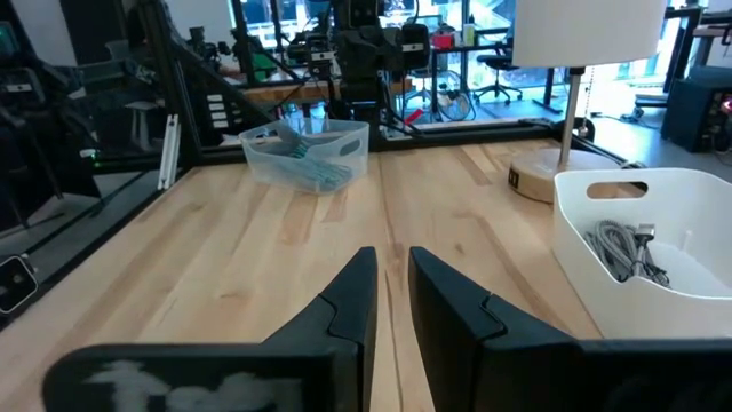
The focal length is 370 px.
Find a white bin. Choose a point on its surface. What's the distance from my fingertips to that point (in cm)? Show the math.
Where the fingertips would meet: pixel (400, 266), depth ≈ 10.9 cm
White bin: pixel (316, 161), depth ≈ 55.2 cm
Forward = object depth - fingertip depth = 55.2 - 10.9 = 44.3 cm
Right of the fingertips ≈ -8.1 cm
Down from the fingertips ≈ -8.0 cm
Straight-line distance = sqrt(forward^2 + right^2 + down^2) = sqrt(44.3^2 + (-8.1)^2 + (-8.0)^2) = 45.7 cm
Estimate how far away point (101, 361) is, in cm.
3.4
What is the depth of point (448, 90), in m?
3.877
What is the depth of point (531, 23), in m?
0.429
